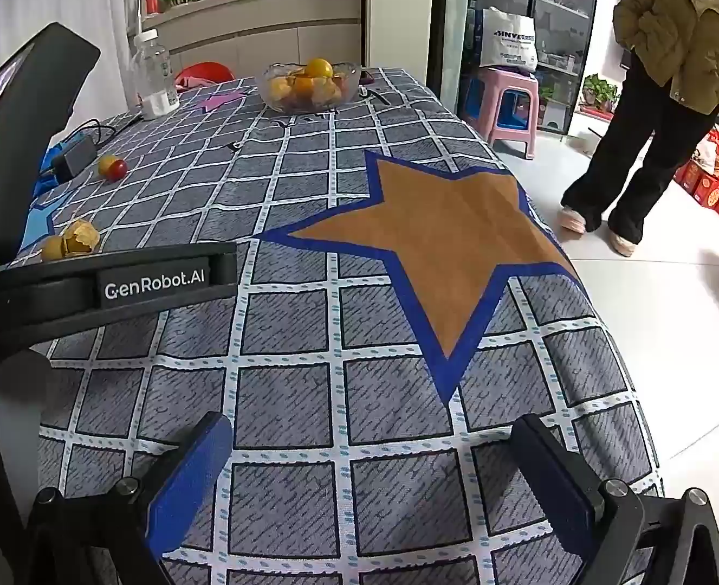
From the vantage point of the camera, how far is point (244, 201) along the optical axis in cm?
21.1

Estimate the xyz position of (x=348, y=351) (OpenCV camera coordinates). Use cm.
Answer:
(-0.4, 2.3, 13.1)

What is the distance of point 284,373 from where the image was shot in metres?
0.12

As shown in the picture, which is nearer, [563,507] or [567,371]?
[563,507]

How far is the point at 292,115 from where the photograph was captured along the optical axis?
0.34m

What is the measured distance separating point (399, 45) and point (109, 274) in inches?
60.70

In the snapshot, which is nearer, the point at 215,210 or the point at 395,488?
the point at 395,488

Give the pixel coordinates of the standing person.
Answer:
(681, 85)

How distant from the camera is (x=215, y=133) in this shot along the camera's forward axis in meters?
0.31

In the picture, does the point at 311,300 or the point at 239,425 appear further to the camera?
the point at 311,300

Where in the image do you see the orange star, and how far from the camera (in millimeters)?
(437, 231), 177 millimeters

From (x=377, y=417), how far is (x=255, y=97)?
47.4cm

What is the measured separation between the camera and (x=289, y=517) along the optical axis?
0.09 m

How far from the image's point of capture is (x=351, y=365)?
5.01 inches

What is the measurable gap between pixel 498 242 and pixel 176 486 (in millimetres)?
175

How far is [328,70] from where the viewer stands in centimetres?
33.8

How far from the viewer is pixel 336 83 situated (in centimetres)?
32.0

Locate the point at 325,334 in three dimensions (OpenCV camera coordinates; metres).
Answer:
(-0.014, 0.017, 0.137)

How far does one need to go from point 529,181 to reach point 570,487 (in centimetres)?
159.4
